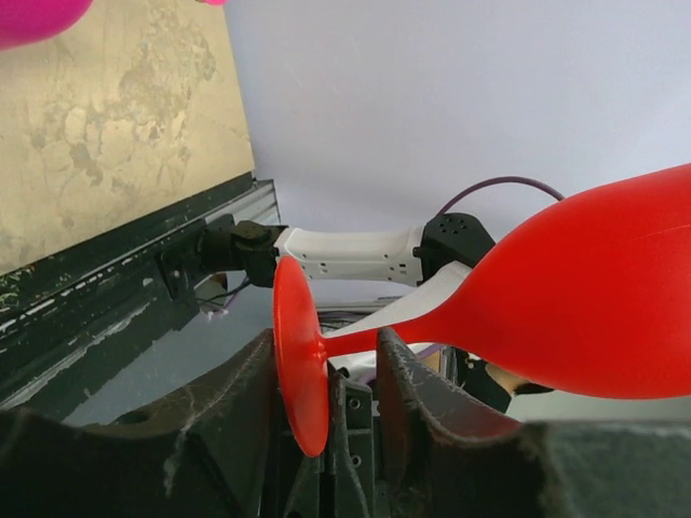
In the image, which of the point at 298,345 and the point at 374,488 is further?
the point at 374,488

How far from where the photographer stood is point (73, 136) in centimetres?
43.5

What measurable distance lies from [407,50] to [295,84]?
0.718ft

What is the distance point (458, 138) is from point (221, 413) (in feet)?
2.52

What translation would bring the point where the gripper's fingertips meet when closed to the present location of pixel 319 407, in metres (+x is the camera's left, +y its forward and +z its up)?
(0.003, 0.004, -0.028)

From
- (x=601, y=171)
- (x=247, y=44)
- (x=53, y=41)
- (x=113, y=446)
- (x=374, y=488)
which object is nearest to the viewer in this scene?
(x=113, y=446)

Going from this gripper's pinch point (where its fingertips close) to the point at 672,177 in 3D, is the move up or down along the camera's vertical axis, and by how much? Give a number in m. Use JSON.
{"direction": "up", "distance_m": 0.053}

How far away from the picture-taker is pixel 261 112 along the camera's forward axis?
0.83 m

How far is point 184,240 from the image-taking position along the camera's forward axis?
0.59 m

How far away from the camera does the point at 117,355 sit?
47.1cm

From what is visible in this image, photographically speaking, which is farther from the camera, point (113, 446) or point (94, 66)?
point (94, 66)

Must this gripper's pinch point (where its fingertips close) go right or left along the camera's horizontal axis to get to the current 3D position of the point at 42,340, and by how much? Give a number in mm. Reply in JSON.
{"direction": "left", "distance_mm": 283}

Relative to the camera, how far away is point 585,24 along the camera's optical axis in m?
0.65

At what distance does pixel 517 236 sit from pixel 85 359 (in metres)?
0.45

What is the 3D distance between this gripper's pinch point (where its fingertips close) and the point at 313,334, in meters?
0.02

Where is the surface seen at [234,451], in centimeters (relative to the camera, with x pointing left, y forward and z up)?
(2.3, 8.1, -3.7)

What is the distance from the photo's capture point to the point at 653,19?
2.048 ft

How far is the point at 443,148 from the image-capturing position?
0.78 m

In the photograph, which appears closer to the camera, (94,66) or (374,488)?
(374,488)

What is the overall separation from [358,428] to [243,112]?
70.9cm

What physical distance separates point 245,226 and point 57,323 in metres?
0.26

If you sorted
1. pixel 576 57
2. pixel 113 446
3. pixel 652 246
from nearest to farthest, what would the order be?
pixel 113 446 < pixel 652 246 < pixel 576 57

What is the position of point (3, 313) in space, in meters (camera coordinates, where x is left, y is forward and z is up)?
(0.304, 0.364, -0.045)

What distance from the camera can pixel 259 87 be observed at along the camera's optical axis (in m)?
0.82

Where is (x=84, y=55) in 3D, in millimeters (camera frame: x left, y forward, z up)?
(290, 452, 226)

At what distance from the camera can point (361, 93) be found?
77.6 centimetres

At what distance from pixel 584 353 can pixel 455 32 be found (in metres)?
0.71
